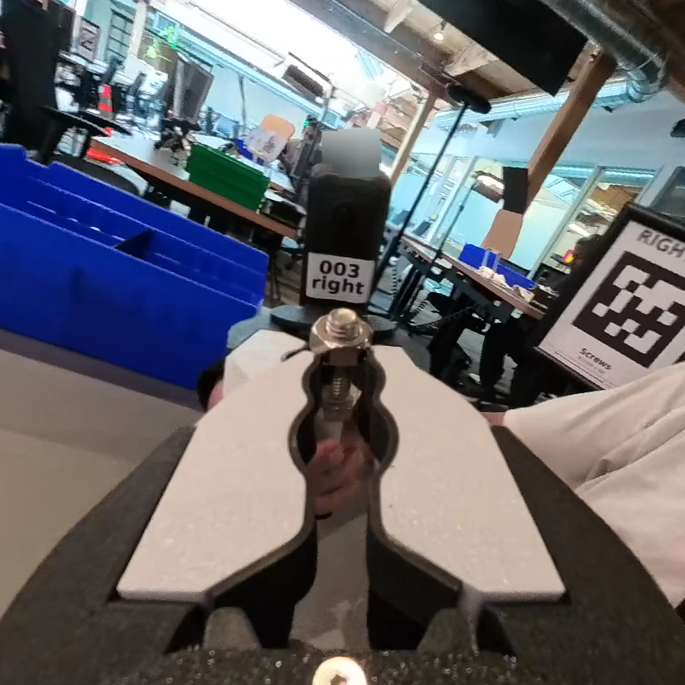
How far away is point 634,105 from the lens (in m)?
4.620

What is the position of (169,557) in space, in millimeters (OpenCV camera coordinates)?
(-27, 34, 64)

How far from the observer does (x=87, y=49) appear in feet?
13.542

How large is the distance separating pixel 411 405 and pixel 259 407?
35mm

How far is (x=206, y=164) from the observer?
5.307 feet

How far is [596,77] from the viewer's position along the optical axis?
156.65 inches

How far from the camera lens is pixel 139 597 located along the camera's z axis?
0.192 feet

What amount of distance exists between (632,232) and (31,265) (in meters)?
0.867

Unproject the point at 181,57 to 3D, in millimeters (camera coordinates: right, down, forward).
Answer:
(-879, -1521, 2562)

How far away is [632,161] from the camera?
14.782 feet

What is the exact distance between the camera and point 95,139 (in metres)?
1.550

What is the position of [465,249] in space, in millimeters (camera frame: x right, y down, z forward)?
(850, -600, 3067)

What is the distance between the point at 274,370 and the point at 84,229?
0.503 meters

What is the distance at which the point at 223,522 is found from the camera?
7.0 centimetres

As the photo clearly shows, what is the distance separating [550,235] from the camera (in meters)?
5.085
